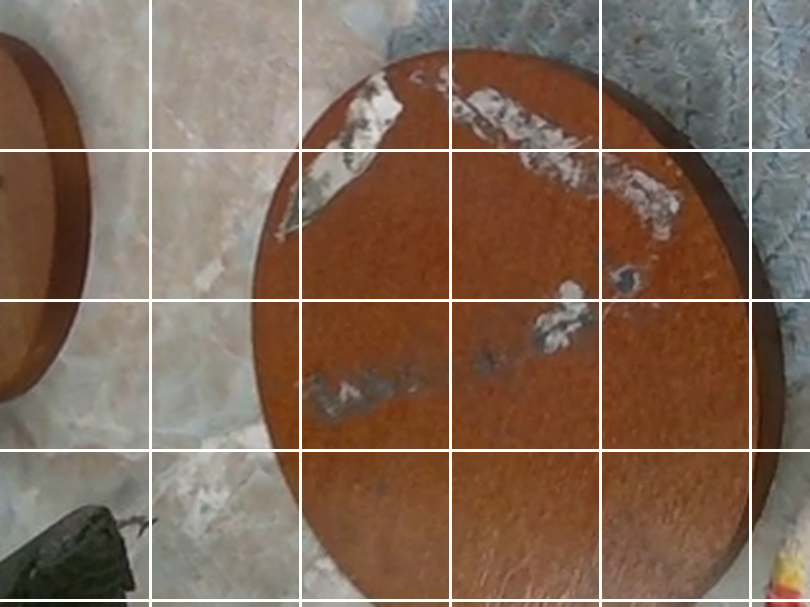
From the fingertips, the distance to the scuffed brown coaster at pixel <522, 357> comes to 7.2 centimeters.
